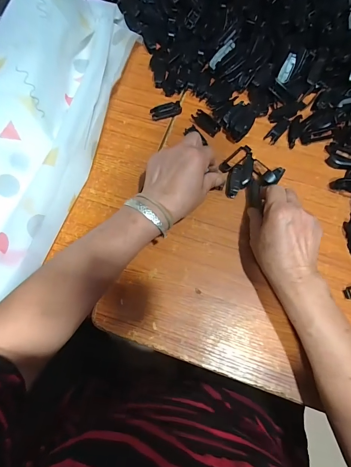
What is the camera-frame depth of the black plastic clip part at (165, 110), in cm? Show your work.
Edge pixels: (150, 114), (181, 107)
True size across the line of sight ≈ 5.1 cm
Size in the image = √((181 − 150)² + (114 − 107)²) = 32 px
Focal length ≈ 290 px
Distance from the camera = focal length × true size ÷ size in the image = 290 × 5.1 ÷ 32 = 46.2 cm
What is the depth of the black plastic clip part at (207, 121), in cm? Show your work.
Edge pixels: (191, 115), (215, 135)
True size across the line of sight ≈ 5.0 cm
Size in the image = √((215 − 191)² + (135 − 115)²) = 31 px
Distance from the camera = focal length × true size ÷ size in the image = 290 × 5.0 ÷ 31 = 46.8 cm
